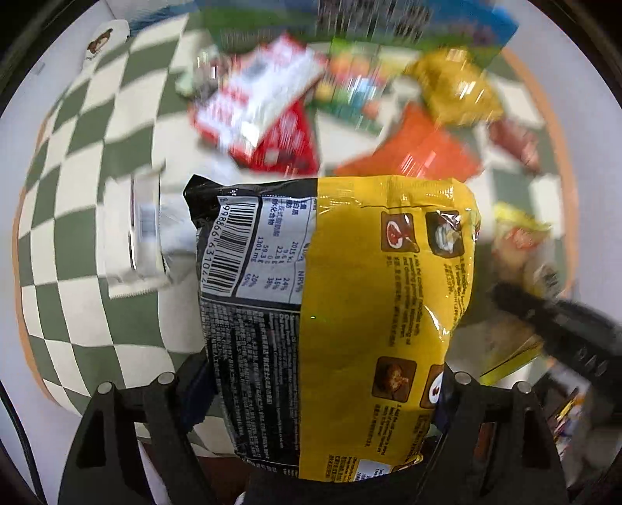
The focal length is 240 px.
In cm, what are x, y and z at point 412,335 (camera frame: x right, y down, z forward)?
(3.3, 2.2, 7.3)

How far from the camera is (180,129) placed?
0.590 ft

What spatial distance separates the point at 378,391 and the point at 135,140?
29.3 centimetres

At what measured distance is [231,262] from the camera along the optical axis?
0.088 metres

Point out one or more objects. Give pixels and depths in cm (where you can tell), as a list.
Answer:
- white packet (136,229)
- red-white packet (257,105): 18.4 cm
- big yellow-and-black noodle packet (350,272): 8.2 cm

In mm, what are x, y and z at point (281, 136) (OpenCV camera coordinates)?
(-28, -117, 189)

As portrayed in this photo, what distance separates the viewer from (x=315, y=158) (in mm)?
191

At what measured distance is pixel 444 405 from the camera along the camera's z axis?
0.219 ft

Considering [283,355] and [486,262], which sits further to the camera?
[486,262]

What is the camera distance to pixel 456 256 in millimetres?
81

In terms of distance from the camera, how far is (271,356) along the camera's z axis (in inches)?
3.16

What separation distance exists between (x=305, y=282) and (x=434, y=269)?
0.153ft

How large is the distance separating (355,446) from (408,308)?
58 mm

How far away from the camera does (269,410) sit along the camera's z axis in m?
0.080

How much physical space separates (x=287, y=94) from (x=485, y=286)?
27.0 centimetres

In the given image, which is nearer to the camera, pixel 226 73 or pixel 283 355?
pixel 283 355

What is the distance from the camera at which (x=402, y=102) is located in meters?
0.197
